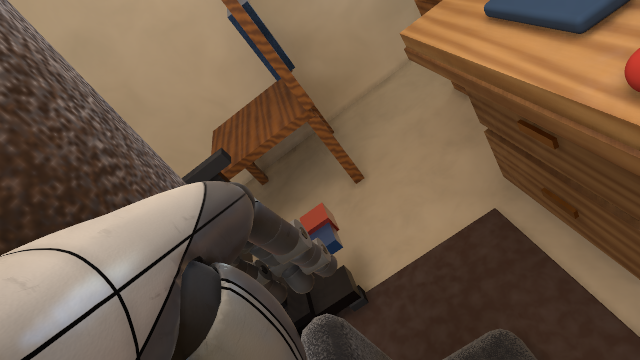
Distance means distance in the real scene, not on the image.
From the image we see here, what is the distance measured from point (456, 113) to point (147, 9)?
187.4 centimetres

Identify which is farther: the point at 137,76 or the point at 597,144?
the point at 137,76

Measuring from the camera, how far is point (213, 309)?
0.264ft

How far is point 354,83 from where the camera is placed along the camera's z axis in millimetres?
2617

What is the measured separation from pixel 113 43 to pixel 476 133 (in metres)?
2.131

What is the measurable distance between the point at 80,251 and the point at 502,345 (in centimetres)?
114.2

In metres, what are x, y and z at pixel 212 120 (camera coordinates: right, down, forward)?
(-0.758, -0.420, 2.520)

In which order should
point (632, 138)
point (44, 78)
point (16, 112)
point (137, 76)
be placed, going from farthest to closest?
1. point (137, 76)
2. point (632, 138)
3. point (44, 78)
4. point (16, 112)

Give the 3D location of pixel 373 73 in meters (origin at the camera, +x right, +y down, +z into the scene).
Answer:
(0.391, -0.778, 2.611)

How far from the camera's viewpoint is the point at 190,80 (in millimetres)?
2354

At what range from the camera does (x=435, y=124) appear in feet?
6.440

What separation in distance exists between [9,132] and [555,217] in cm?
145.9

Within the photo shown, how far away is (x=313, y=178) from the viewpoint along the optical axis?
2.311m

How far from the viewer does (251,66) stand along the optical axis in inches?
94.32

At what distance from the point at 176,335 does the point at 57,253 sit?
2.7cm

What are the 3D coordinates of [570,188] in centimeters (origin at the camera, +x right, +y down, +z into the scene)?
(65.0, 2.2, 92.7)

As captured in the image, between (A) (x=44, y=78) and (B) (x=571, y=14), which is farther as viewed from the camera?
(B) (x=571, y=14)

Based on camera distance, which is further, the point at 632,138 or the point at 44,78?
the point at 632,138

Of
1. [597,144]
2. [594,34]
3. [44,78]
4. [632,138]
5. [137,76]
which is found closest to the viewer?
[44,78]

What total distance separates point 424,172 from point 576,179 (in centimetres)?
90.2

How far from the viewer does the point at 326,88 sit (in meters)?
2.589

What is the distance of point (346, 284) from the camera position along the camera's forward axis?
1431mm

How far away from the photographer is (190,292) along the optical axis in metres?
0.078
